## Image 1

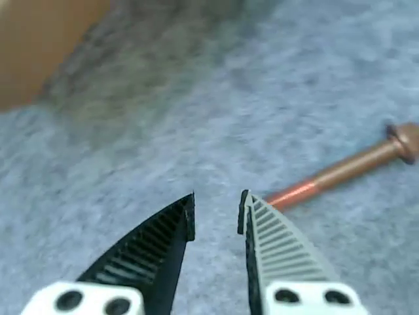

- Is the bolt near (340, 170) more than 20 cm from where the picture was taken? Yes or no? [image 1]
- no
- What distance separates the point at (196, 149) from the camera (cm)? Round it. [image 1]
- 14 cm
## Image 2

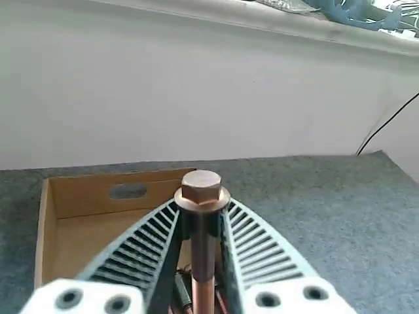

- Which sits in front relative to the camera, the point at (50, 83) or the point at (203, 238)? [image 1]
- the point at (50, 83)
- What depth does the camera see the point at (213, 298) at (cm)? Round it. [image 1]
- 17 cm
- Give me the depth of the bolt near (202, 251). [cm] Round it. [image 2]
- 11 cm
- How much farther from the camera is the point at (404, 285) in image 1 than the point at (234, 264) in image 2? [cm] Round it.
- 7 cm
